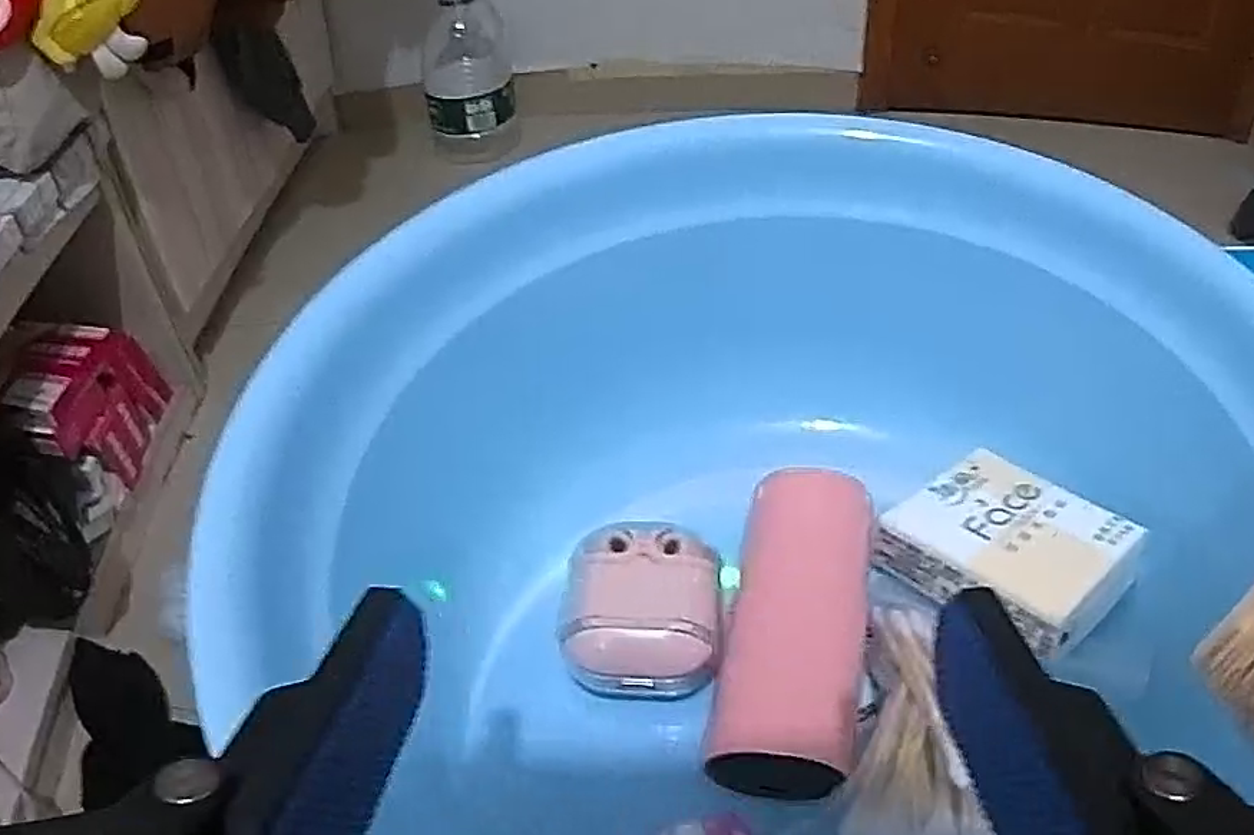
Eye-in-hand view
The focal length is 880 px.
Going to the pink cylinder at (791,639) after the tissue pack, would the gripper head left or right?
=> left
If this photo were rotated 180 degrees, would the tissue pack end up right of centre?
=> no
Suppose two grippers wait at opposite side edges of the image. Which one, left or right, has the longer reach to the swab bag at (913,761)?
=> left
